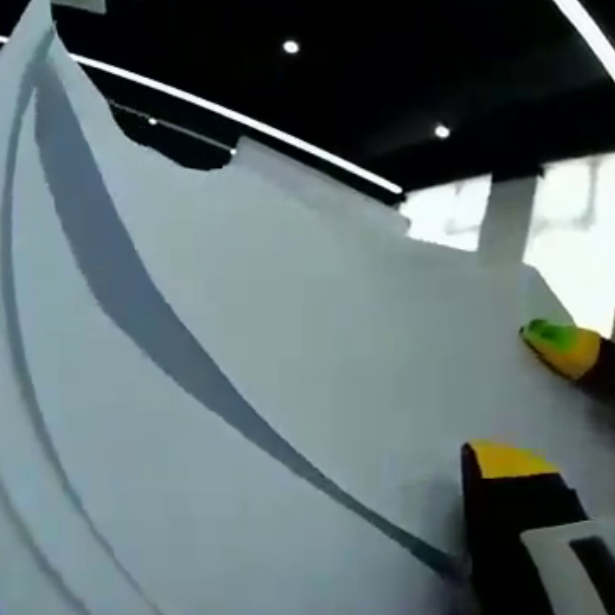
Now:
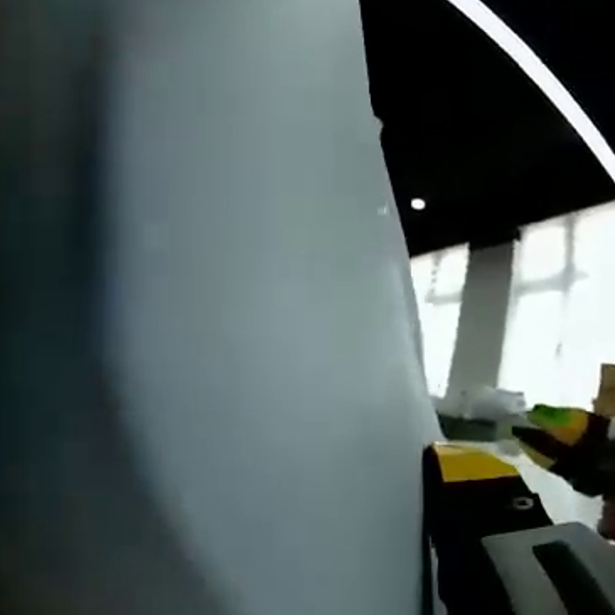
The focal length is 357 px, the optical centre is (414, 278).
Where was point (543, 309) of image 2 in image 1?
[562, 248]
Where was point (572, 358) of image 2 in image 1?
[586, 299]
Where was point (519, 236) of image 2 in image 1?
[542, 173]
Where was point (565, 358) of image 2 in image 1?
[580, 298]
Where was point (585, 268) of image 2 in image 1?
[606, 212]
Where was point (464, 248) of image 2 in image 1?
[486, 179]
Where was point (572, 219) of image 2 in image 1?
[596, 162]
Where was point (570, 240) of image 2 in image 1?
[593, 182]
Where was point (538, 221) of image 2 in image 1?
[562, 159]
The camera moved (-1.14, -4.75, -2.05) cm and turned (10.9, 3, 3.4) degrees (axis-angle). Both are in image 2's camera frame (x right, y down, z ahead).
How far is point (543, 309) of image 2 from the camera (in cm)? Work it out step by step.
Match in image 1: (562, 248)
Lens distortion: too large to triangulate
Estimated depth ~ 298.4 cm
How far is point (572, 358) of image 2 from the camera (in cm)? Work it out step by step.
Match in image 1: (586, 299)
Lens distortion: too large to triangulate
Estimated depth ~ 259.7 cm
